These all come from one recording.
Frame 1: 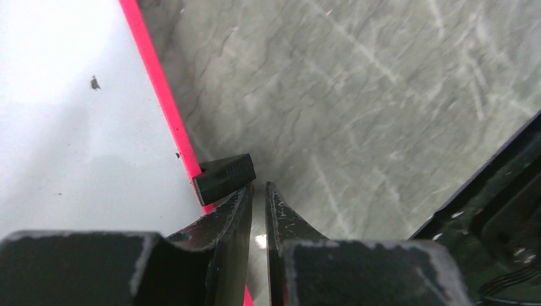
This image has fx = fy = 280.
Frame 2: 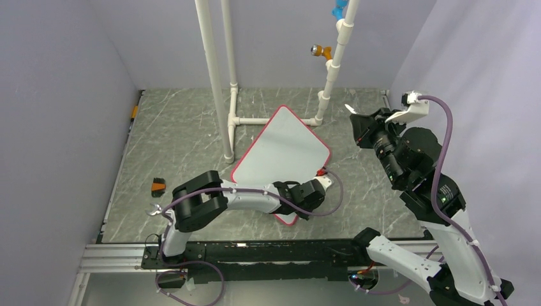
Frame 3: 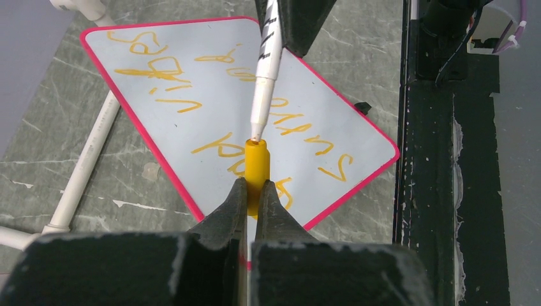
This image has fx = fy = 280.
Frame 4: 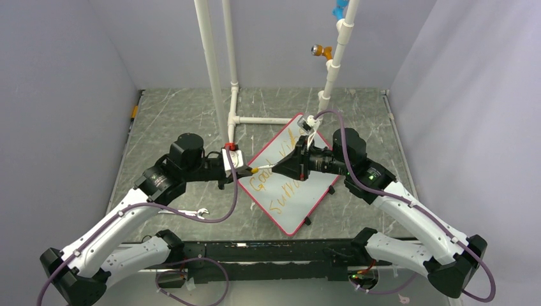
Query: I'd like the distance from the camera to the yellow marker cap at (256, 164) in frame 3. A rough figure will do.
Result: About 14 cm
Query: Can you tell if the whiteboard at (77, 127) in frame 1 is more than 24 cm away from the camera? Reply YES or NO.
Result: NO
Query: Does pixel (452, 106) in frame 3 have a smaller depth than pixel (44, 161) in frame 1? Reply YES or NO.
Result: NO
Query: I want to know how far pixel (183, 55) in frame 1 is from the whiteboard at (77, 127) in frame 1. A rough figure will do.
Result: About 6 cm
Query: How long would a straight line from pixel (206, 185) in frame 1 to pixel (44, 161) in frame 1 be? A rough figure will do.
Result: About 9 cm
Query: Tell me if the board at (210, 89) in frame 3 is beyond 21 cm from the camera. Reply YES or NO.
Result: YES
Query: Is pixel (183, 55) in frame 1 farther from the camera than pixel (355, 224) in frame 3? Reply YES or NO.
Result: NO
